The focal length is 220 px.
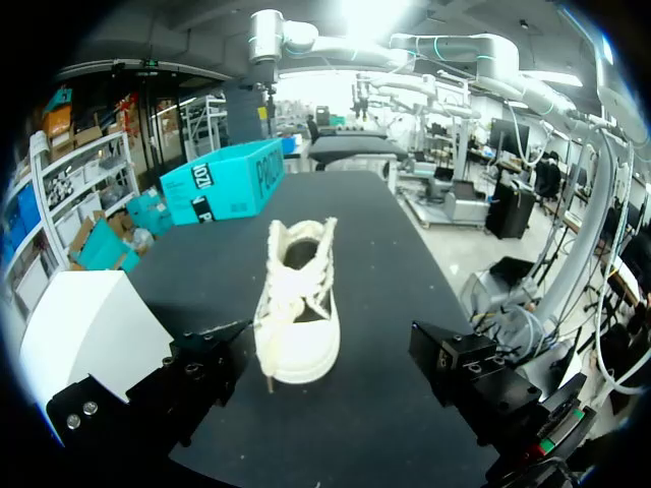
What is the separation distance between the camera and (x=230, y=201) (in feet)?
1.603

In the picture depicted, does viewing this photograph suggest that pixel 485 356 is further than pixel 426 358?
No

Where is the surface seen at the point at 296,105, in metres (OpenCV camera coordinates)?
(-0.688, -2.876, 3.532)

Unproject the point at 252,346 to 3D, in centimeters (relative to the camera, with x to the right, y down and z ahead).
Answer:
(-4.0, 4.9, 9.8)

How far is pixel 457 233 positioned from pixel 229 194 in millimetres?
2013

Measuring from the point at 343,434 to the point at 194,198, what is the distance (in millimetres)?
575

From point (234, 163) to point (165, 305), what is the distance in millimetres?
341

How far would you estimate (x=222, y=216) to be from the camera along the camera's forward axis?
507 millimetres

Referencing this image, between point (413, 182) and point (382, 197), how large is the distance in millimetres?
2710

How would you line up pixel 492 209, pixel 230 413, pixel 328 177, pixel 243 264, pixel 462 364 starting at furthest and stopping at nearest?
pixel 492 209 → pixel 328 177 → pixel 243 264 → pixel 230 413 → pixel 462 364

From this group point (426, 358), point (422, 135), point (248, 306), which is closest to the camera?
point (426, 358)

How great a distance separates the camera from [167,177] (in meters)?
0.421

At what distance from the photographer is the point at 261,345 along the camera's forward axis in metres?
0.185

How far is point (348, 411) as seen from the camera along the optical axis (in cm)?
16.9

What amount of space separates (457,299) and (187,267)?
47.9cm

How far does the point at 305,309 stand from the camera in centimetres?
21.6

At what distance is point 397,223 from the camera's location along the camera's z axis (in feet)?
1.579

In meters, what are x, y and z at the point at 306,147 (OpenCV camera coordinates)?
(-0.200, -0.837, 1.616)

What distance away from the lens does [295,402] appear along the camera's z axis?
0.579 ft

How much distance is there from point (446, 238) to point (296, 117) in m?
3.626

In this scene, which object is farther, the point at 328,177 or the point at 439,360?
the point at 328,177

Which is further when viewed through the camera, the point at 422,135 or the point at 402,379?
the point at 422,135

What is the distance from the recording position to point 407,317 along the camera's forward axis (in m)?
0.265
